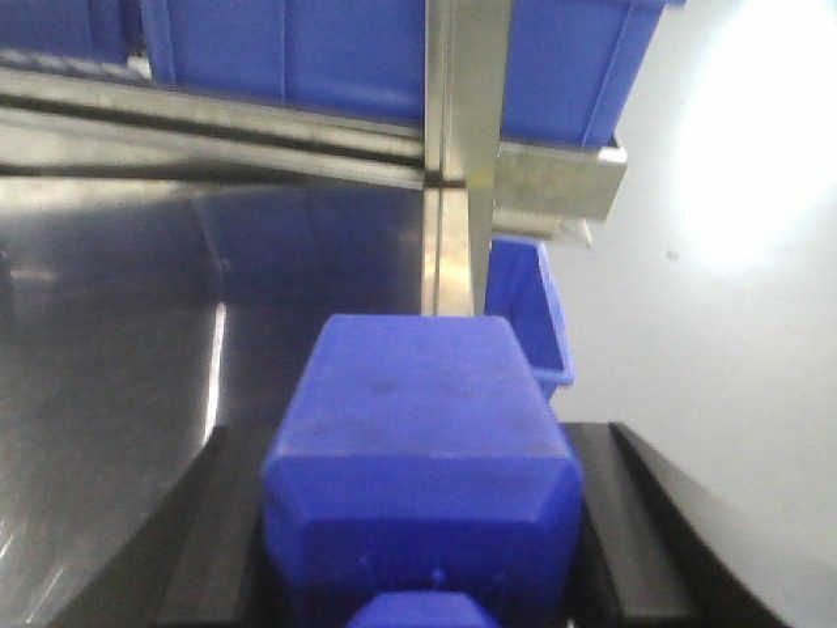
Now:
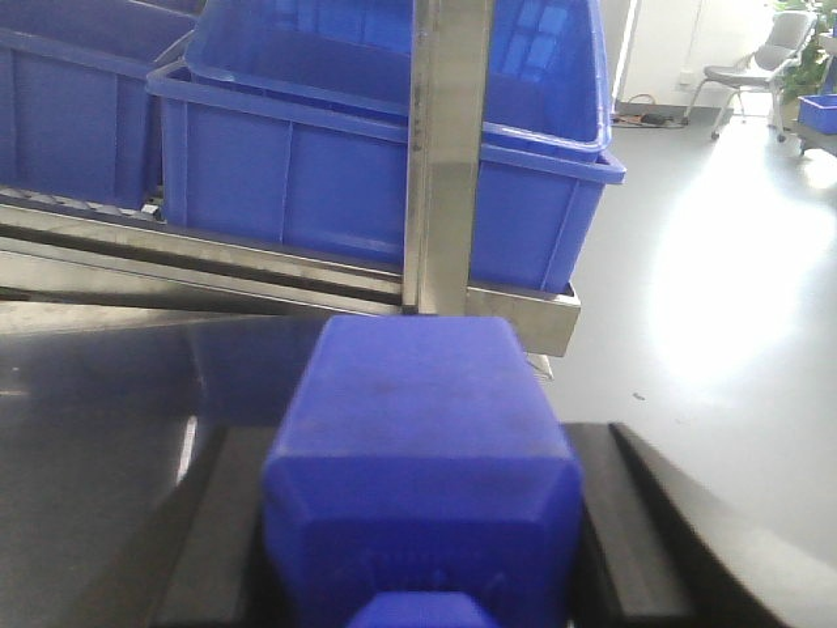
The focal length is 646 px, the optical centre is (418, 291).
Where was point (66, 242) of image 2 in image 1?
[45, 108]
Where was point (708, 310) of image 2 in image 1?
[753, 154]
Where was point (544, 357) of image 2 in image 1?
[583, 223]
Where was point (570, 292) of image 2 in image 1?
[615, 144]
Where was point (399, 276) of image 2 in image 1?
[420, 135]
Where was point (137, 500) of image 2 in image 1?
[145, 398]
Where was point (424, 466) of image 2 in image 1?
moved
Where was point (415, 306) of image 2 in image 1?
[439, 171]
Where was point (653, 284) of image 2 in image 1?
[695, 127]
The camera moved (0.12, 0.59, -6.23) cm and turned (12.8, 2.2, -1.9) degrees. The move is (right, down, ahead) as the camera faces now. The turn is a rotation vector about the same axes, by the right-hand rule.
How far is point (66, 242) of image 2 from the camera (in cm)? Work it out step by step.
Match in image 1: (45, 108)
Lens distortion: small
Corrected for the turn = (45, 108) rotated by (-12.8, -2.2, 1.9) degrees = (31, 242)
Disparity in x = 31 - 66 = -35 px
Pixels from centre = 31 - 418 = -387 px
Depth = (focal length × move right - pixels from centre × move ahead) / disparity = (646 × 0.12 - (-387) × (-6.23)) / (-35) = (77.52 - 2411.01) / (-35) = -2333.49 / (-35) = 66.7 cm
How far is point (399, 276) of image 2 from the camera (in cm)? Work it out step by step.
Match in image 1: (420, 135)
Lens distortion: small
Corrected for the turn = (420, 135) rotated by (-12.8, -2.2, 1.9) degrees = (398, 282)
Disparity in y = 282 - 276 = 6 px, too small to triangulate
Depth by eye ≈ 67.4 cm
